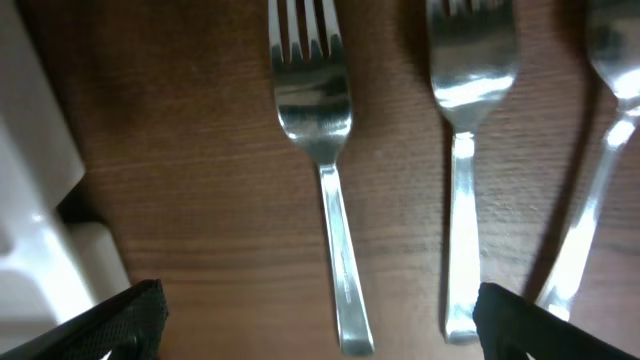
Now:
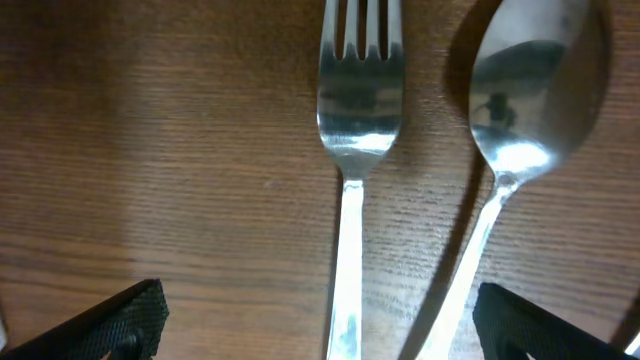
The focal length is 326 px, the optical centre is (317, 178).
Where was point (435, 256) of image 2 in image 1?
[549, 199]
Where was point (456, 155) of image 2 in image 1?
[567, 93]
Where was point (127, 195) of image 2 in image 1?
[246, 187]
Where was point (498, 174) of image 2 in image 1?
[625, 101]
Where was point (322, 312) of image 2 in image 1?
[439, 271]
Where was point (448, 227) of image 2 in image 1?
[563, 167]
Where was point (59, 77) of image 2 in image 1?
[177, 88]
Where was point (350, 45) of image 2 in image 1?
[458, 1]
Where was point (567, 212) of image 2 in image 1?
out of view
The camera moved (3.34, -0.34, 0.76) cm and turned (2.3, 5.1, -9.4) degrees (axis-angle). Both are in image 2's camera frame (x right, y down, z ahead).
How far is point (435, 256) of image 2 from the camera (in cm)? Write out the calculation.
Same point in image 1: (549, 199)
Lens distortion: small
Without the rotation = (549, 199) rotated by (-2.3, -5.1, 9.4) degrees = (502, 244)
Parallax in x = 502 − 435 = 67 px
Pixels from centre = 502 − 317 = 185 px
Depth = (focal length × move right − pixels from centre × move ahead) ÷ parallax = (326 × 3.34 − 185 × 0.76) ÷ 67 = (1088.84 − 140.6) ÷ 67 = 948.24 ÷ 67 = 14.2 cm
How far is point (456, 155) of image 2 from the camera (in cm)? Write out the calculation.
Same point in image 1: (567, 93)
Lens distortion: small
Without the rotation = (567, 93) rotated by (-2.3, -5.1, 9.4) degrees = (531, 148)
Parallax in x = 531 − 456 = 75 px
Pixels from centre = 531 − 317 = 214 px
Depth = (focal length × move right − pixels from centre × move ahead) ÷ parallax = (326 × 3.34 − 214 × 0.76) ÷ 75 = (1088.84 − 162.64) ÷ 75 = 926.2 ÷ 75 = 12.3 cm
